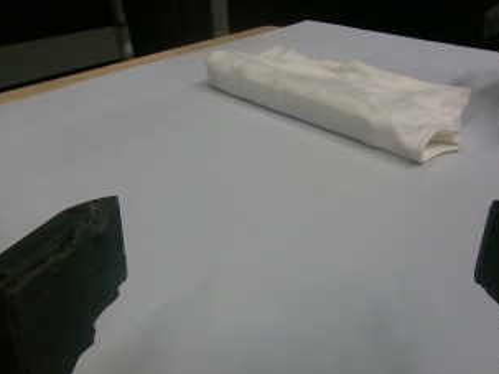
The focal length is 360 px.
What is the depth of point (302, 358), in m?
0.15
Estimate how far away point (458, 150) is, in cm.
29.1
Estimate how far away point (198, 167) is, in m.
0.27
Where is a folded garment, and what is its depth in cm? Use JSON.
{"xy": [346, 94], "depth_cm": 31.2}
